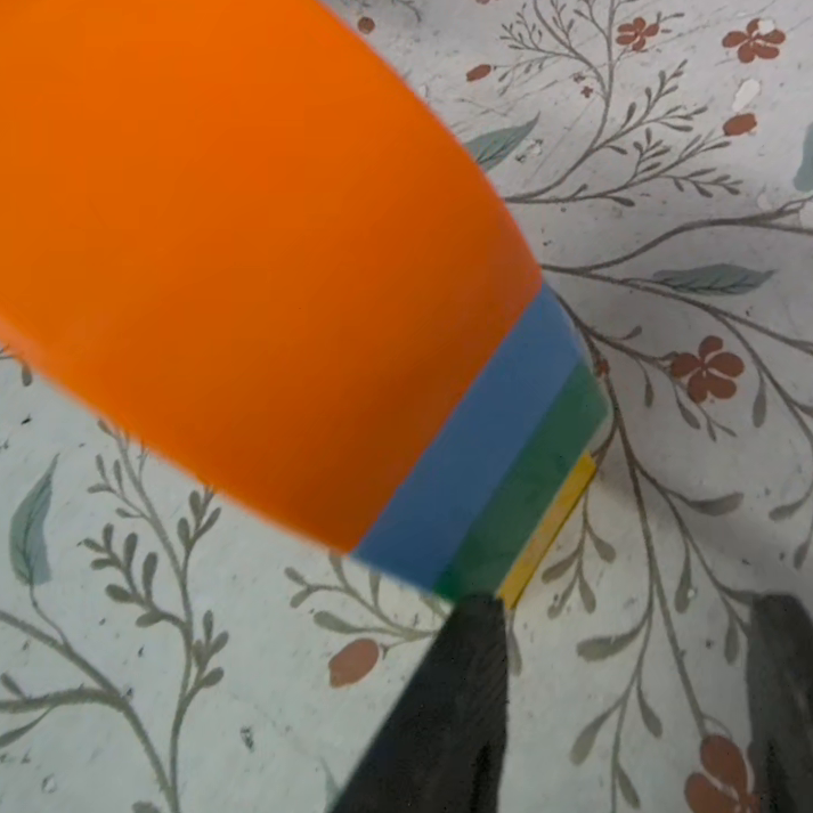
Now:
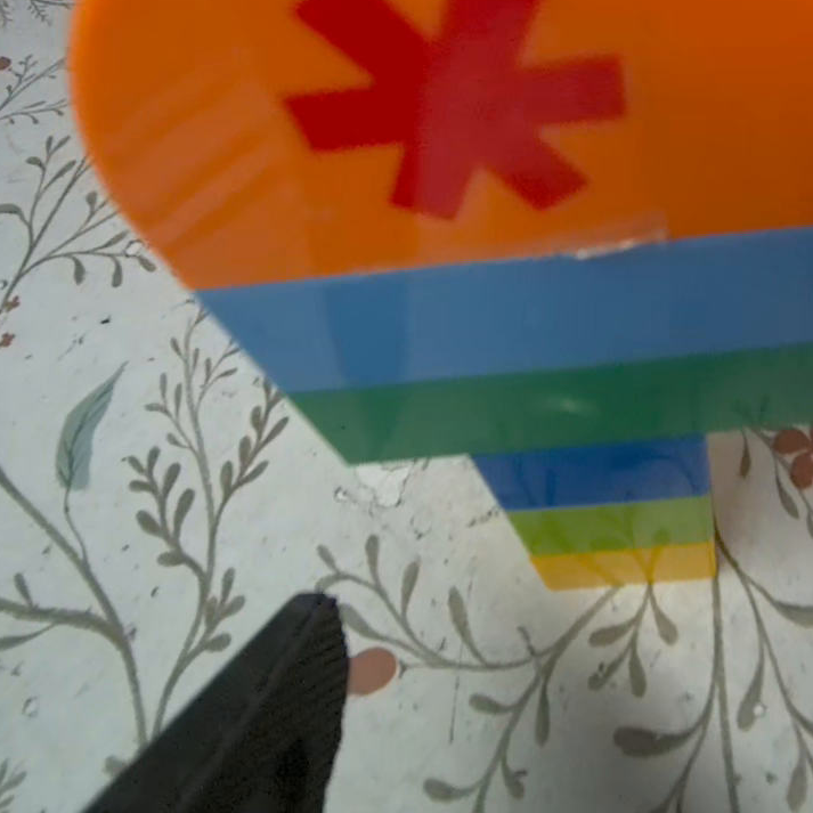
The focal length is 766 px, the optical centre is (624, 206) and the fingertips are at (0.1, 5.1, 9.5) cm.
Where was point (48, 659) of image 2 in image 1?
[54, 739]
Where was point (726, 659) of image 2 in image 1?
[658, 561]
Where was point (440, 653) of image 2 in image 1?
[415, 627]
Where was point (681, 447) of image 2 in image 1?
[591, 395]
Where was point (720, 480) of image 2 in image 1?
[629, 412]
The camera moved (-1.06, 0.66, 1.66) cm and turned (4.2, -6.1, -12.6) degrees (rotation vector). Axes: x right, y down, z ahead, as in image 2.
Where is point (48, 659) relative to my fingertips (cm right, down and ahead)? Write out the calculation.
Same point in image 1: (54, 739)
Lens distortion: small
Corrected for the turn = (54, 739) rotated by (-4.2, 6.1, 12.6) degrees = (47, 652)
Parallax in y = 652 - 659 = -7 px, too small to triangulate
Depth ~ 14.6 cm
Right of the camera ~ -11.0 cm
Down from the camera ~ 8.1 cm
From the fingertips = (right, down, depth) - fingertips = (-11.0, 8.1, 14.6) - (0.1, 5.1, 9.5) = (-11.1, 3.0, 5.1) cm
Between the fingers? no
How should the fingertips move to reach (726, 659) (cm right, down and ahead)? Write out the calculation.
Same point in image 1: (658, 561)
Lens distortion: small, but non-square pixels can throw off triangulation
Depth ~ 13.4 cm
Right of the camera ~ 1.8 cm
Down from the camera ~ 7.4 cm
From the fingertips = (right, down, depth) - fingertips = (1.8, 7.4, 13.4) - (0.1, 5.1, 9.5) = (1.7, 2.3, 3.9) cm
Between the fingers? no
